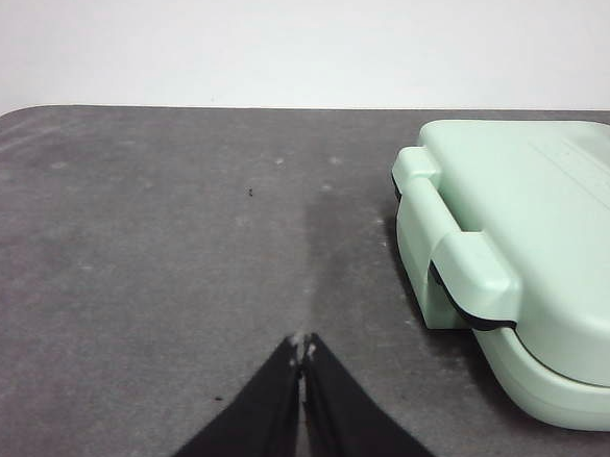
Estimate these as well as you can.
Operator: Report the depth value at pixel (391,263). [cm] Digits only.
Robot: 36.4
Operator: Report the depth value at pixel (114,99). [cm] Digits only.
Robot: 68.0
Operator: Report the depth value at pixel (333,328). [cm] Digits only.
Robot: 30.2
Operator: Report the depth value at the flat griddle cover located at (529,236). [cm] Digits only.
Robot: 23.7
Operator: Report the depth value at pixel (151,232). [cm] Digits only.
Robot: 39.4
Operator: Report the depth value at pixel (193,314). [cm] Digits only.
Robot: 30.9
